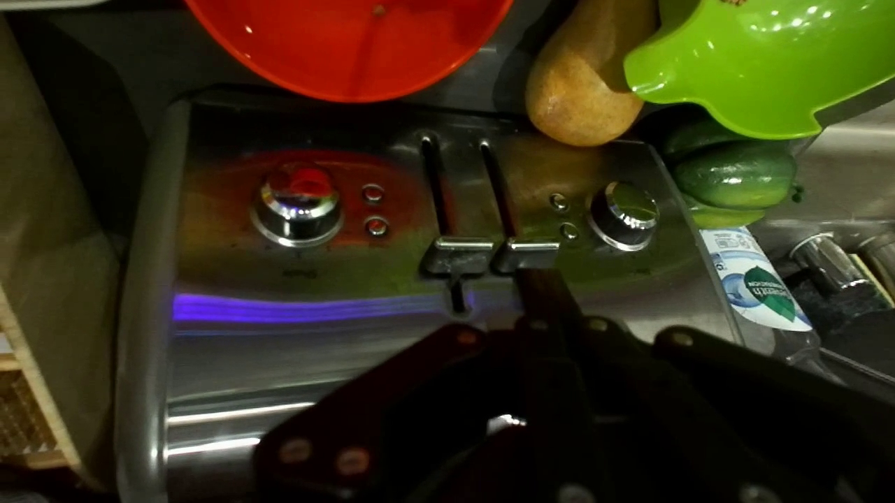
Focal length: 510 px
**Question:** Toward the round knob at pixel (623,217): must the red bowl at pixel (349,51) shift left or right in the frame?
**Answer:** right

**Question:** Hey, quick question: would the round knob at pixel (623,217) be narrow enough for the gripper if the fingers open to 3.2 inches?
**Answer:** yes

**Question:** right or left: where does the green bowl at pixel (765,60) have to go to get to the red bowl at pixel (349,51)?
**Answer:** left

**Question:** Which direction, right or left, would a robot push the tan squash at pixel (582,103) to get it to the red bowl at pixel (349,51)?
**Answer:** left

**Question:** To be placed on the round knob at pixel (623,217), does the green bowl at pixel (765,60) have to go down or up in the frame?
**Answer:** down

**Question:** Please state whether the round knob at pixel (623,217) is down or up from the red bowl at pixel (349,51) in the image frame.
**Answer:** down

